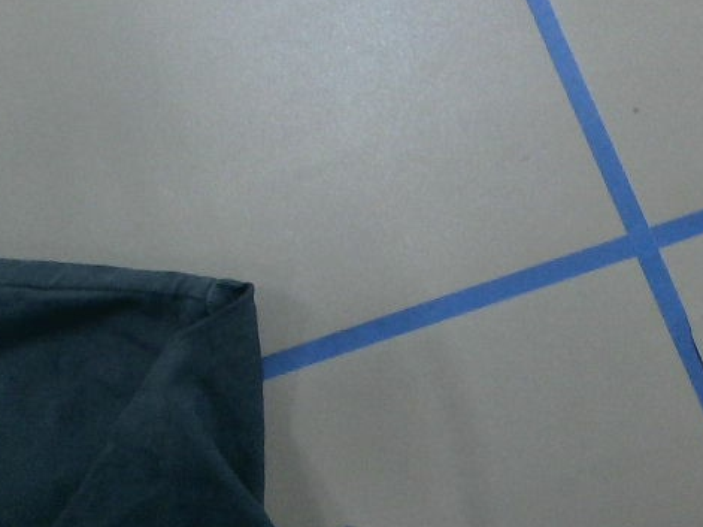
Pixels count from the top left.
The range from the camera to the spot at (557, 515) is 0.284 metres.
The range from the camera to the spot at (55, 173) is 0.316 metres.
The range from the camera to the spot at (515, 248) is 0.305 metres.
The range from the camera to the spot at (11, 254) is 0.309 metres.
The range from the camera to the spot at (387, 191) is 0.311 metres.
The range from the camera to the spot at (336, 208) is 0.310 metres.
